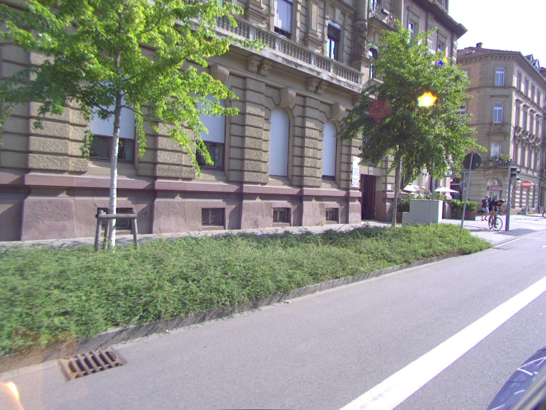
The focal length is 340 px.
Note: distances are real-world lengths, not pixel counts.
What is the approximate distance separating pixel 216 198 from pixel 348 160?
798cm

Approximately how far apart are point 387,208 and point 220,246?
14.7 m

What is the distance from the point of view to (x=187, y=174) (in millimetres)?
11178

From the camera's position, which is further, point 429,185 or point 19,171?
point 429,185

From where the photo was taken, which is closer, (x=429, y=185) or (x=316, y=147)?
(x=316, y=147)

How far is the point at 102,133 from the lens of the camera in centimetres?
961

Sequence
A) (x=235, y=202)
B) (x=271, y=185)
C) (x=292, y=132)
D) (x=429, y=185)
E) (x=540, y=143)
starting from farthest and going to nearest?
1. (x=540, y=143)
2. (x=429, y=185)
3. (x=292, y=132)
4. (x=271, y=185)
5. (x=235, y=202)

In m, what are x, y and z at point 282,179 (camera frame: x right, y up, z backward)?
(0.37, 1.02, -14.29)

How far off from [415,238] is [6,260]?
9192 millimetres

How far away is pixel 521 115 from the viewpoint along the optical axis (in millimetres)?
37563

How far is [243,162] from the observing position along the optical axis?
41.5ft

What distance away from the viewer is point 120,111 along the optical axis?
5.74 metres

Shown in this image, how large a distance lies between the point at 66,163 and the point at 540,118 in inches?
2036

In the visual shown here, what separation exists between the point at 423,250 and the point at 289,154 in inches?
287

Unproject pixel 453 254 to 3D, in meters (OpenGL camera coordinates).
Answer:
(4.99, -1.33, -9.70)

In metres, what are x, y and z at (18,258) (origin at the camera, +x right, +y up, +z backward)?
(-3.45, -0.69, -4.44)

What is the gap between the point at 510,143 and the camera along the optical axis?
1407 inches

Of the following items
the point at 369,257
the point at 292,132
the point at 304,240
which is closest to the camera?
the point at 369,257

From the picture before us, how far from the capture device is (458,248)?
10191 millimetres

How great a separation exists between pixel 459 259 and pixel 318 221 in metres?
6.87

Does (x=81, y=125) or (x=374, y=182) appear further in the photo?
(x=374, y=182)

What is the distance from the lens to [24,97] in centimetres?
500

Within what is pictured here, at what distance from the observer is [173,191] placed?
1078 cm
